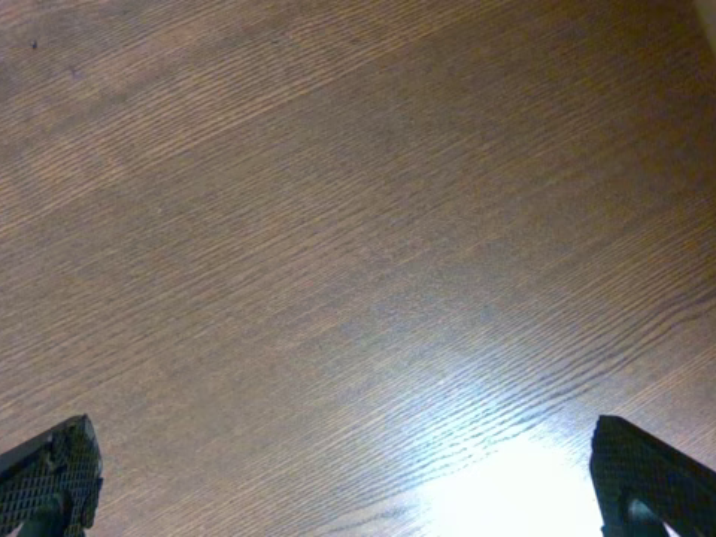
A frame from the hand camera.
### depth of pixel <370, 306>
About 318 millimeters.

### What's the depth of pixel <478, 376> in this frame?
336 millimeters, roughly.

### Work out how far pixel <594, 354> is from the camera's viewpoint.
I'd estimate 357 millimeters.

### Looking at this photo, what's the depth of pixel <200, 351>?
Approximately 293 millimeters.

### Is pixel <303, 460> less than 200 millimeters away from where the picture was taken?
no

